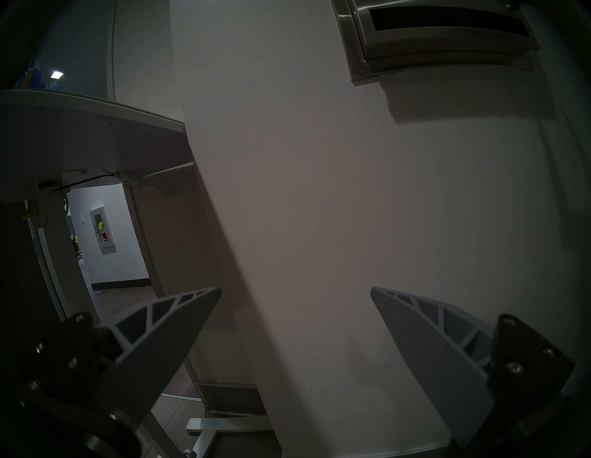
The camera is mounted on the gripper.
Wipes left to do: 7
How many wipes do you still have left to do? 7 wipes
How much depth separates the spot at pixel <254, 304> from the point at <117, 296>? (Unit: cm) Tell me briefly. 224.1 centimetres more distance.
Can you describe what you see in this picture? My two open gripper fingers are in front of a plain, pale surface with a metal fixture at the top, and on the left is a raised surface with a brighter area with a white wall visible beneath it.
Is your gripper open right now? Yes, the two fingers of my gripper are spread apart.
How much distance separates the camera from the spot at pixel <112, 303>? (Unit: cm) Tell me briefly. 245.7 centimetres.
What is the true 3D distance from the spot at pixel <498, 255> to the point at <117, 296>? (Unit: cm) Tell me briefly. Estimated: 366.1 centimetres.
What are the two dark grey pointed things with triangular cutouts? My gripper's fingers
